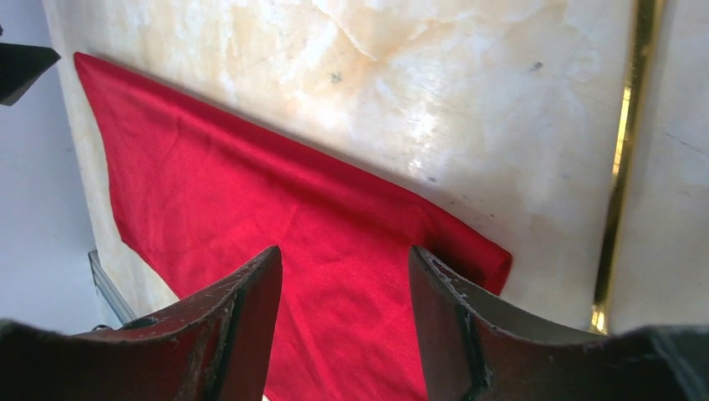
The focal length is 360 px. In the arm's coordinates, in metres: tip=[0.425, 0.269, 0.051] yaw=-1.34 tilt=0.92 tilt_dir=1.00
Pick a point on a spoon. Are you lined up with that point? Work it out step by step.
Spoon: pixel (623, 150)
Going straight down, the gripper lands at: (383, 236)
Gap right in the image ~ 0.084 m
Gap up in the image ~ 0.047 m
Image right, in the arm's axes = (cos(yaw), sin(yaw)) = (cos(-1.34), sin(-1.34)) = (0.229, -0.973)
Image up, in the arm's axes = (-sin(yaw), cos(yaw)) = (0.973, 0.229)
Move = gap right * image right + gap up * image up = 0.084 * (0.229, -0.973) + 0.047 * (0.973, 0.229) = (0.065, -0.071) m
Goal = tip + move = (0.425, 0.269) + (0.065, -0.071) = (0.490, 0.198) m
Distance to move = sqrt(0.065**2 + (-0.071)**2) = 0.096 m
Lined up (within 0.02 m)? 0.096 >= 0.02, so no
